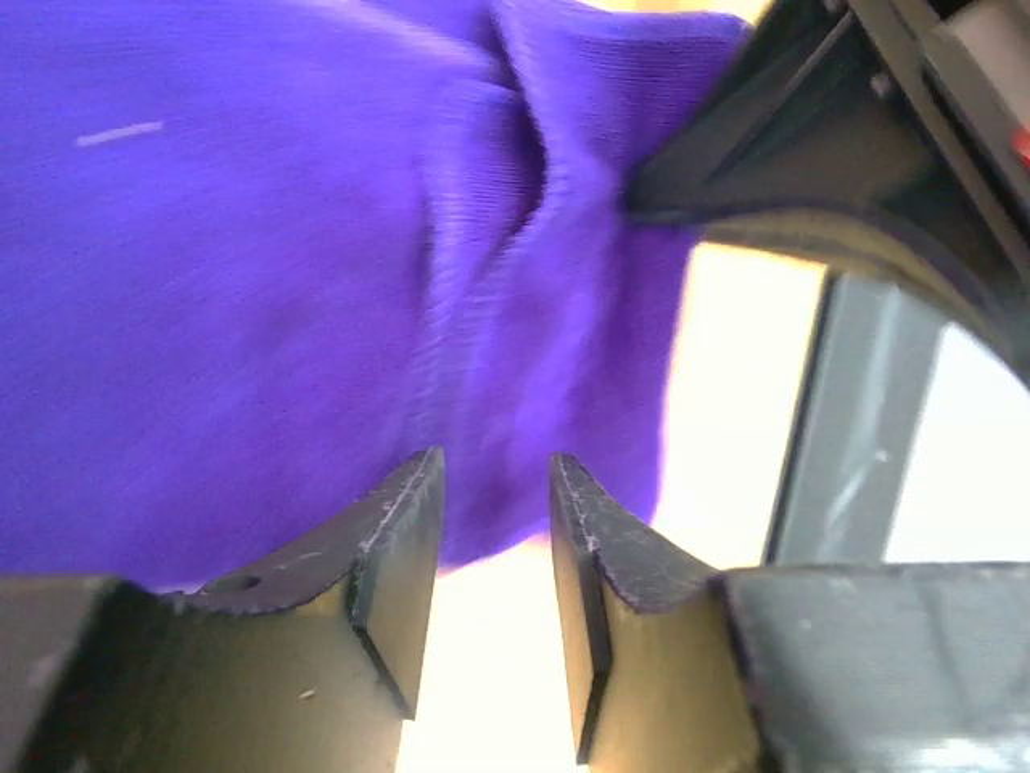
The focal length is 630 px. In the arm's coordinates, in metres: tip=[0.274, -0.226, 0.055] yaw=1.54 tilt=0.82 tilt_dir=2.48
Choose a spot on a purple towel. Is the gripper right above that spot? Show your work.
Purple towel: pixel (316, 242)
Spot straight below the gripper: (434, 428)
Gap right in the image ≈ -0.030 m
Gap up in the image ≈ 0.051 m
Image right, in the arm's axes = (cos(yaw), sin(yaw)) = (cos(1.54), sin(1.54)) = (0.031, 1.000)
Image up, in the arm's axes = (-sin(yaw), cos(yaw)) = (-1.000, 0.031)
Move = gap right × image right + gap up × image up = -0.030 × (0.031, 1.000) + 0.051 × (-1.000, 0.031) = (-0.052, -0.028) m
New position = tip + move = (0.274, -0.226) + (-0.052, -0.028) = (0.222, -0.254) m
Distance to move = √((-0.052)² + (-0.028)²) = 0.059 m
Lined up (within 0.02 m)? 0.059 ≥ 0.02, so no
